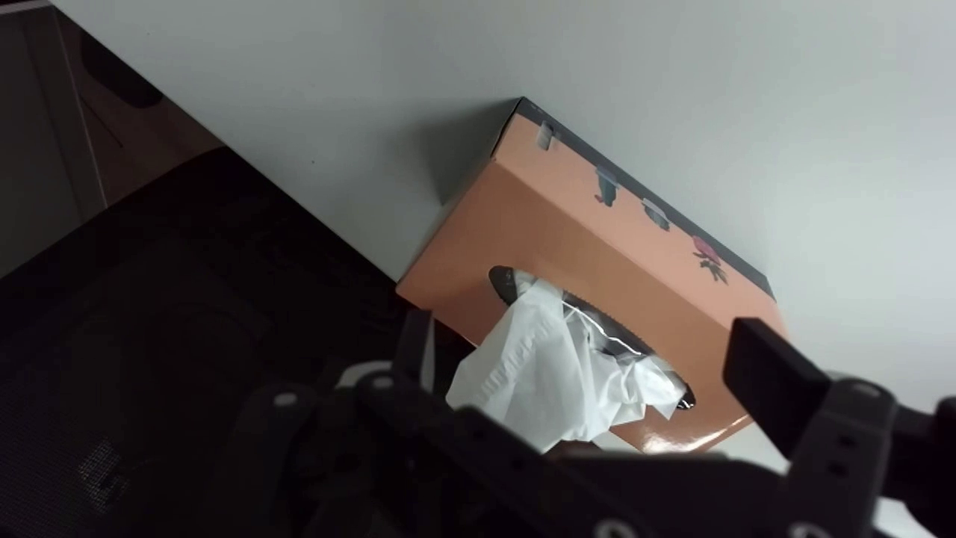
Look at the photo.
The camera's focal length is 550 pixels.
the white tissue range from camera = 283 mm
